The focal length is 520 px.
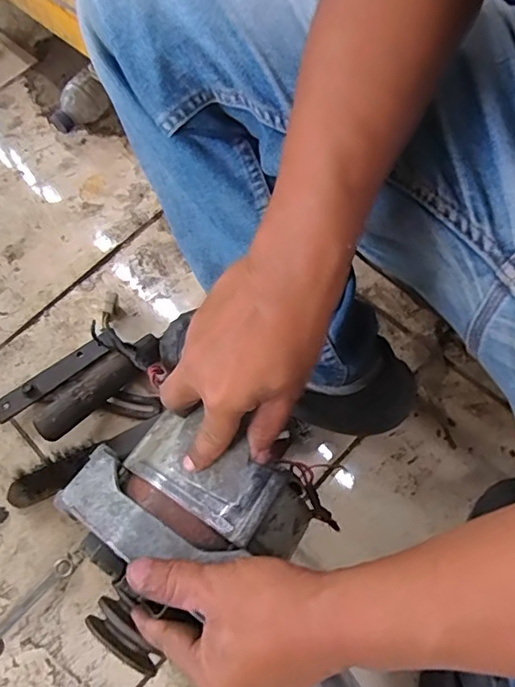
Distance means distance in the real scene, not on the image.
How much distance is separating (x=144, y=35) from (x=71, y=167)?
0.51m

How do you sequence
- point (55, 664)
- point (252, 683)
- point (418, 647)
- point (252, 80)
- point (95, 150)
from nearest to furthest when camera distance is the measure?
point (418, 647), point (252, 683), point (252, 80), point (55, 664), point (95, 150)

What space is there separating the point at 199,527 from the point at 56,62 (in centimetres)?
85.6

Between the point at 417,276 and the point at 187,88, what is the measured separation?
0.20 metres

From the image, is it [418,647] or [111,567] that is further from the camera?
[111,567]

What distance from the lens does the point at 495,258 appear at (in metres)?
0.31

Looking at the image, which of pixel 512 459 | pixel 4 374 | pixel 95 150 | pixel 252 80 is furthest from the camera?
pixel 95 150

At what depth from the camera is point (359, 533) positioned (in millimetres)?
560

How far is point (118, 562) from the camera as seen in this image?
13.85 inches

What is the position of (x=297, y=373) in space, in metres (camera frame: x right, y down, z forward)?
(0.022, 0.016, 0.293)

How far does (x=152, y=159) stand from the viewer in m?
0.44

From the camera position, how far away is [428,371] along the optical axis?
2.047 ft

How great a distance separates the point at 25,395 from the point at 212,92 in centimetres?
42.6

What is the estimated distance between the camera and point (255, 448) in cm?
33.6

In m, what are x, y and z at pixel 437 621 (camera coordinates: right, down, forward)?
(0.076, 0.117, 0.230)

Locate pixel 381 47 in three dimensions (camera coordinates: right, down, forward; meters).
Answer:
(0.060, -0.143, 0.249)

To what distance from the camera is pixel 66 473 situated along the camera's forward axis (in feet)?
1.86

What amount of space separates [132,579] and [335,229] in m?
0.23

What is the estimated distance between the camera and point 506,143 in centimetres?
30.6

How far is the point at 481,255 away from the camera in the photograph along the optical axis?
12.45 inches

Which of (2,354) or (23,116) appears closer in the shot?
(2,354)

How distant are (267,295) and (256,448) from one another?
0.352ft

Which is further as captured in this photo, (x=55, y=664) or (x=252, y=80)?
(x=55, y=664)
